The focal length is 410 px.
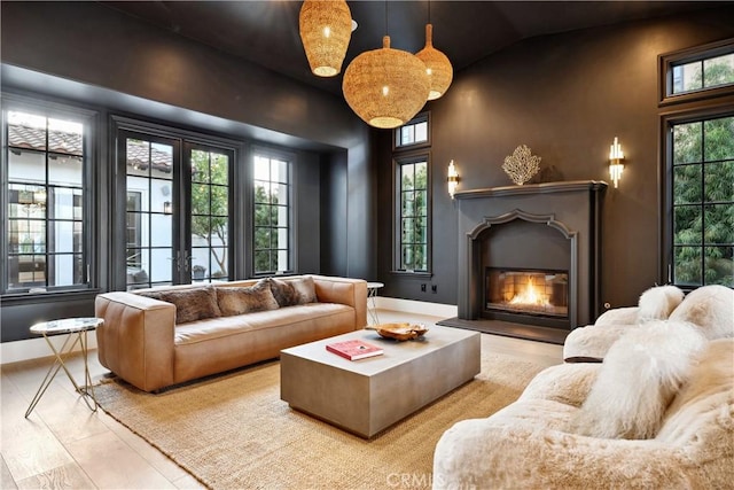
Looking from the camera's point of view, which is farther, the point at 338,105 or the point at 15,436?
the point at 338,105

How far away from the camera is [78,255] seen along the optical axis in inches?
172

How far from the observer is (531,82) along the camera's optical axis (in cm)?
525

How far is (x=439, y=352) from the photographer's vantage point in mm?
2895

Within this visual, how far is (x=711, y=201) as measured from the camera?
13.9ft

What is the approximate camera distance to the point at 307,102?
19.3 feet

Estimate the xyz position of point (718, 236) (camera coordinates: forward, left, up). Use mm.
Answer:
(4184, -3560, 81)

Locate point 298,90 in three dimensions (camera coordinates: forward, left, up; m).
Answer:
(5.75, 0.95, 2.15)

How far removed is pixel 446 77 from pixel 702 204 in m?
3.23

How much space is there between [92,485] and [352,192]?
520 centimetres

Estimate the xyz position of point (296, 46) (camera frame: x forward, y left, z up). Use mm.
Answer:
(4961, 847, 2383)

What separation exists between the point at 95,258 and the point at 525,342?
4.79 meters

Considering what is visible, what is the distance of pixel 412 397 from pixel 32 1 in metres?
4.43

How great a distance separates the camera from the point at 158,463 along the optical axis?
2.14 m

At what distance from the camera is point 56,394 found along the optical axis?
9.98 ft

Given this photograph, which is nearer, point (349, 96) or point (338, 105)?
point (349, 96)

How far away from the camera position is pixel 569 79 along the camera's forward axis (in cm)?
498

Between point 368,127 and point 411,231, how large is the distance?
6.06 feet

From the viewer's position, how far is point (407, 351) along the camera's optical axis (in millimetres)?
2807

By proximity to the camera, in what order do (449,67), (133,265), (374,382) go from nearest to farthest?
1. (374,382)
2. (449,67)
3. (133,265)

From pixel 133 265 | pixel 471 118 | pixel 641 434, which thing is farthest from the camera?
pixel 471 118

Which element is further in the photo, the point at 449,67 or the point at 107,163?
the point at 107,163

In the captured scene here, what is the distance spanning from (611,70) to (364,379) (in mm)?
4563
